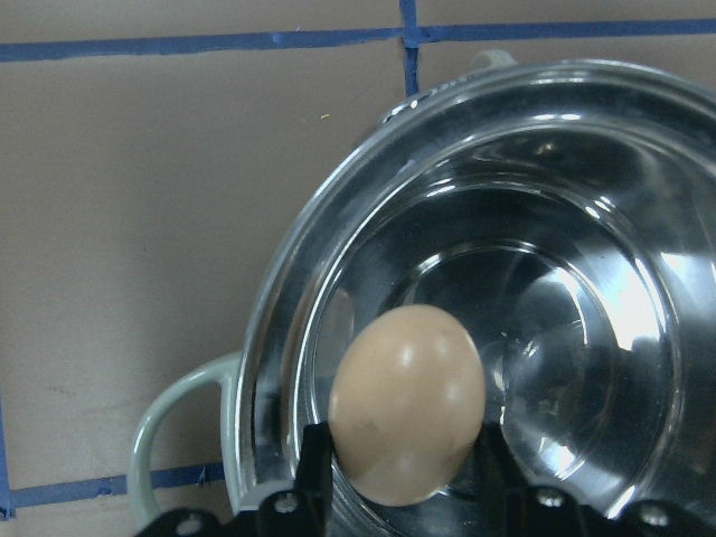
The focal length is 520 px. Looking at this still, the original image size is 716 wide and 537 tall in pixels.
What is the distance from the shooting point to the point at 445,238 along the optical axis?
263 mm

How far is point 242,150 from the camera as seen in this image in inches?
11.48

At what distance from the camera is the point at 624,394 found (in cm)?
27.1

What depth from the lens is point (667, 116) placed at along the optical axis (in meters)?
0.192

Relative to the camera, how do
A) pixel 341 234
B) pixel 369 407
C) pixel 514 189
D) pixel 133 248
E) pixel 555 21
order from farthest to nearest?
1. pixel 555 21
2. pixel 133 248
3. pixel 514 189
4. pixel 341 234
5. pixel 369 407

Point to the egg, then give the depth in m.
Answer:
[407,405], 0.142 m

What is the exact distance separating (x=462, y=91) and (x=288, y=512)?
0.136 metres

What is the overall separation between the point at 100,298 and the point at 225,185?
0.091 meters

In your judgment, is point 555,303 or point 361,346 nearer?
point 361,346

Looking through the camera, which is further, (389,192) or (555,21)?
(555,21)

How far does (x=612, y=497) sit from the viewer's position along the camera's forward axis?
266 millimetres

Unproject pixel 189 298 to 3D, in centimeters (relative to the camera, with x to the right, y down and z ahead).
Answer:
(-9.4, 1.5, 28.6)

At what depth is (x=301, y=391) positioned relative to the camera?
0.179 meters

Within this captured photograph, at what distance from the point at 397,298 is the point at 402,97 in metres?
0.122

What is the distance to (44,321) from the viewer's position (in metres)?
0.277

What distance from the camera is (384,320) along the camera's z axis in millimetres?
160

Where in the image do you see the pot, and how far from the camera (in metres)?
[628, 201], 0.240 metres

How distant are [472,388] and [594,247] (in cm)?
15.0

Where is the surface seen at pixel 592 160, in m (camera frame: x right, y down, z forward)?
(0.099, -0.047, 0.223)
